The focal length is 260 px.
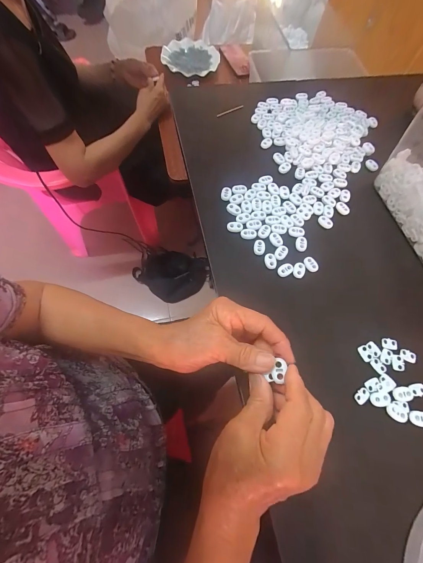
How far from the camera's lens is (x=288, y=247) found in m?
0.36

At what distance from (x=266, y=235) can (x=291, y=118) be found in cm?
24.2

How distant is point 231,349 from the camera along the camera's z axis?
22.6 centimetres

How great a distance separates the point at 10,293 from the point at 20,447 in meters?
0.15

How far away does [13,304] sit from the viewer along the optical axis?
10.67 inches

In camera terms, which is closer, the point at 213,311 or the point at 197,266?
the point at 213,311

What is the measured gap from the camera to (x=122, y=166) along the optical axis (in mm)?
850

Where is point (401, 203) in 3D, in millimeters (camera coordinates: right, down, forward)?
(277, -115, 374)

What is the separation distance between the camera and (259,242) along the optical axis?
13.93 inches

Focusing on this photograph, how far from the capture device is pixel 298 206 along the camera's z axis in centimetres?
38.1

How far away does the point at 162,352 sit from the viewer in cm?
24.0

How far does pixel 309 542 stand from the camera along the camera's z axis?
0.25 metres

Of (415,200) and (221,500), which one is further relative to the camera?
(415,200)

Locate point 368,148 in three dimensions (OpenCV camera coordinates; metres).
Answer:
(0.263, -0.223, 0.428)

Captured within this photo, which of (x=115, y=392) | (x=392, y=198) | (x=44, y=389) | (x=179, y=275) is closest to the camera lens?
(x=44, y=389)

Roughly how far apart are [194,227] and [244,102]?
853 mm

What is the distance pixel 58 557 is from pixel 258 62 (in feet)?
3.27

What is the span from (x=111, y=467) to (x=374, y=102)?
804mm

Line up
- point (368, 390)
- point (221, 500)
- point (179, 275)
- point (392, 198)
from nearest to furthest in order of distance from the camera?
point (221, 500) < point (368, 390) < point (392, 198) < point (179, 275)

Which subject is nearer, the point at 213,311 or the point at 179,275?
the point at 213,311

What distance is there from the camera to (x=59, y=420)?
0.24 m

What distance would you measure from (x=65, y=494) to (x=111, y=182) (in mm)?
796

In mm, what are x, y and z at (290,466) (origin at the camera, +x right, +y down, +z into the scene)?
(52, 121, 167)
